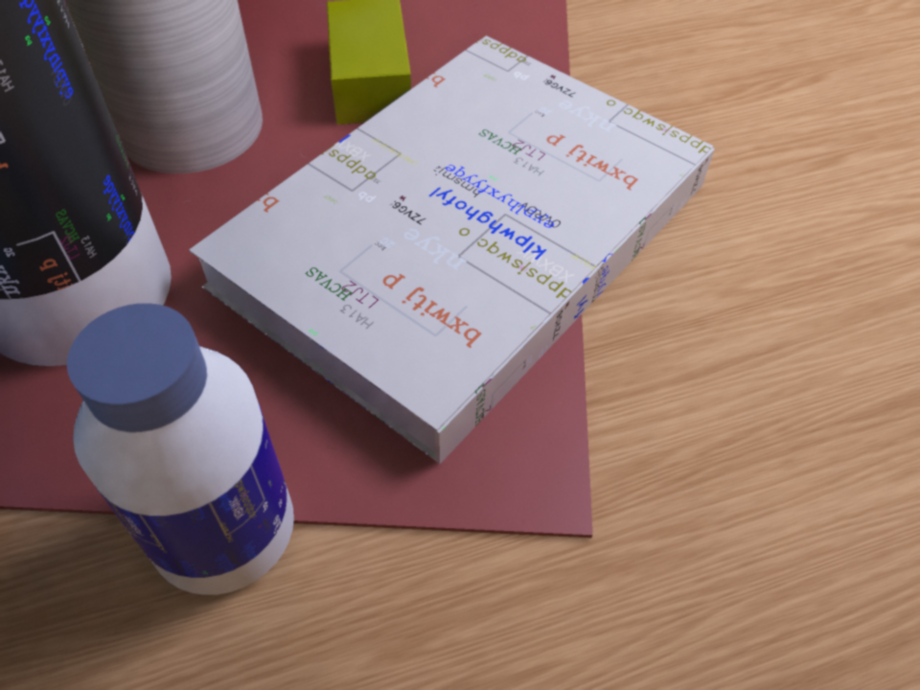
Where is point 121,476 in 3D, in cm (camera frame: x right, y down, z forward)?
(-8.5, 3.3, 21.1)

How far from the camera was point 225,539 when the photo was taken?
24.2 cm

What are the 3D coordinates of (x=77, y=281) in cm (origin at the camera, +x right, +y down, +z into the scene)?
(-13.3, -2.2, 29.2)

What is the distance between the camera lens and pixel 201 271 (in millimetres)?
349

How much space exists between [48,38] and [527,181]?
0.184 meters

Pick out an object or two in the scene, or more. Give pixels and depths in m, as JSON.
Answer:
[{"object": "bottle", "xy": [178, 449], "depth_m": 0.210}]

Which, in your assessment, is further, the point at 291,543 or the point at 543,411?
the point at 543,411

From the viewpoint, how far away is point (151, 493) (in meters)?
0.212

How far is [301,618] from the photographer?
0.876ft

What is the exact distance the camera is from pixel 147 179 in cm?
38.2

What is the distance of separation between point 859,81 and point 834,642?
11.78 inches

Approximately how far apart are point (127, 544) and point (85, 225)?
0.108m

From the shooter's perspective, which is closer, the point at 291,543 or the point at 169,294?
the point at 291,543

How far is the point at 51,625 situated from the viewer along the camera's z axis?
0.265 m

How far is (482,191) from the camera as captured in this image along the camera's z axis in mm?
347

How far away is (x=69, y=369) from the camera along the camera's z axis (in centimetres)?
19.9

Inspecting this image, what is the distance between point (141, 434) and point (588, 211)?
7.98 inches
